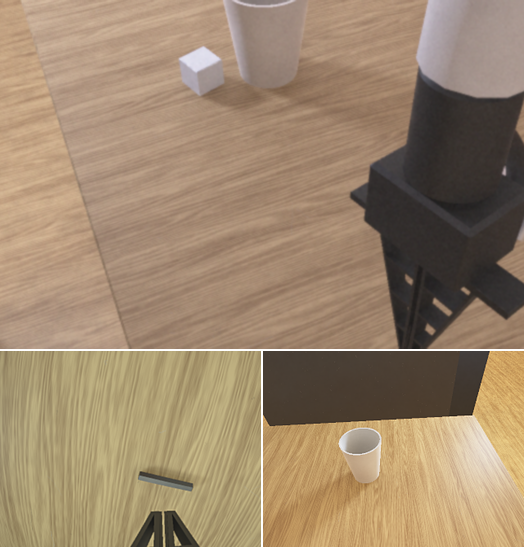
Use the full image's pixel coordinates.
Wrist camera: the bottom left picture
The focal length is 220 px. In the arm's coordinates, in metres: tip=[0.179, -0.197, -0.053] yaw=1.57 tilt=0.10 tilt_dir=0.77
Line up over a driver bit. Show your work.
Driver bit: at (165, 481)
Where the gripper would land: (157, 477)
Gap right in the picture ≈ 0.005 m
Gap up in the picture ≈ -0.002 m
Picture right, in the arm's axes = (cos(yaw), sin(yaw)) = (cos(1.57), sin(1.57)) = (0.001, 1.000)
Picture up, in the arm's axes = (-sin(yaw), cos(yaw)) = (-1.000, 0.001)
Move = gap right · picture right + gap up · picture up = 0.005 · (0.001, 1.000) + (-0.002) · (-1.000, 0.001) = (0.002, 0.005) m
Goal = tip + move = (0.179, -0.197) + (0.002, 0.005) = (0.181, -0.192) m
Length of the move = √(0.002² + 0.005²) = 0.005 m
Lined up before moving (within 0.02 m)? 0.005 < 0.02, so yes
